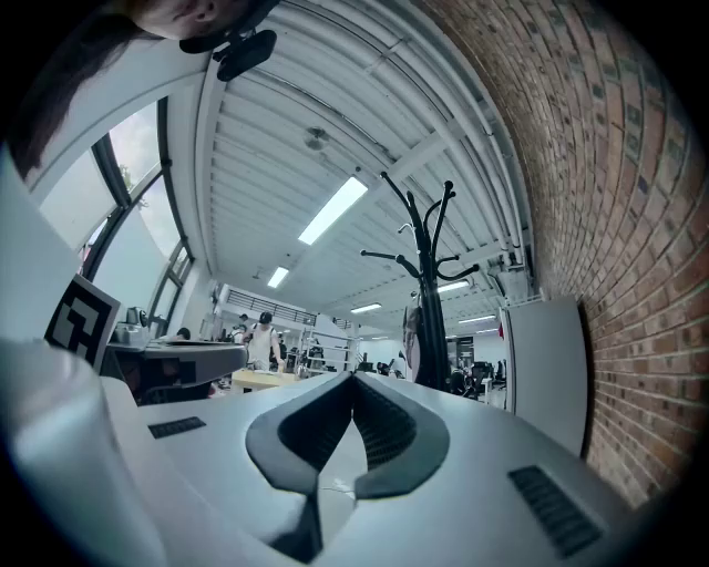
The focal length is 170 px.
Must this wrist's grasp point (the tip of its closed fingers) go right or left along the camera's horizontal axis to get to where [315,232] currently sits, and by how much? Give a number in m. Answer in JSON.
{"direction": "left", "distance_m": 0.486}

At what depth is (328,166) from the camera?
60.83 inches

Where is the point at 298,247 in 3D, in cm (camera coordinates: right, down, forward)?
(-103.4, -77.7, 294.9)

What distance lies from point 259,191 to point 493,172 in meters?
2.567

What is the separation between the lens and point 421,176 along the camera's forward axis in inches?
59.62

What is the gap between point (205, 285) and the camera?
3.665m

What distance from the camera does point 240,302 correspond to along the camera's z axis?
171.97 inches

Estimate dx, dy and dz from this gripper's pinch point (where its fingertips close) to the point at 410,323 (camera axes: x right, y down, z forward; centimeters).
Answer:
(16.1, 4.2, 34.0)

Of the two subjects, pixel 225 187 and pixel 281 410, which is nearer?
pixel 281 410

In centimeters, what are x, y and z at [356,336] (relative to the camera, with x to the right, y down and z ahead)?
(4.2, 133.8, 471.7)

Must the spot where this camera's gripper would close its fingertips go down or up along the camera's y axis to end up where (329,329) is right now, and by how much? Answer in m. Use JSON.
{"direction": "down", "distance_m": 1.084}

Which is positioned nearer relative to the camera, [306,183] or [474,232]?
[306,183]

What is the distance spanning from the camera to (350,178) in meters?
1.310

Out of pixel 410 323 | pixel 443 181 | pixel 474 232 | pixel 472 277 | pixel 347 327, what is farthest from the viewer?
pixel 347 327

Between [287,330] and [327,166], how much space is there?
13.985ft

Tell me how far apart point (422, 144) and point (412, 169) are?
25.2 cm

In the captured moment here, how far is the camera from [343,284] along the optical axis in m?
4.109

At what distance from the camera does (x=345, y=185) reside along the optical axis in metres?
1.381

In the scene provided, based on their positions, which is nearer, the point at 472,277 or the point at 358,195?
the point at 358,195

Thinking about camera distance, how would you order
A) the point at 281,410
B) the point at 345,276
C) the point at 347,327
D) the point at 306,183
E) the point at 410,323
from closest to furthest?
the point at 281,410 → the point at 410,323 → the point at 306,183 → the point at 345,276 → the point at 347,327

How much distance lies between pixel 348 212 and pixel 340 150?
2.260 feet

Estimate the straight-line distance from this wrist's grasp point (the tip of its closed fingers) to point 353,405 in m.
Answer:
0.027

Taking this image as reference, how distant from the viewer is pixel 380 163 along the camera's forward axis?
1450mm

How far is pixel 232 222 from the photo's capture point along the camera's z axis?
7.856 ft

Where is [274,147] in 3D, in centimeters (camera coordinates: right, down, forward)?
(-84.1, -148.4, 133.9)

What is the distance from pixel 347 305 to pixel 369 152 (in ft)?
12.246

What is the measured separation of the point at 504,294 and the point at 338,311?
4.158 m
